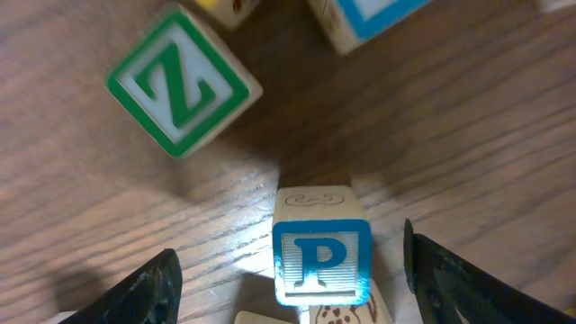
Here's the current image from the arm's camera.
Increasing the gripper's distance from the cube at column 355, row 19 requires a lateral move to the left.
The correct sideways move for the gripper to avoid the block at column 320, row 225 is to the left.
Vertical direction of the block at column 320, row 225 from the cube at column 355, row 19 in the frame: down
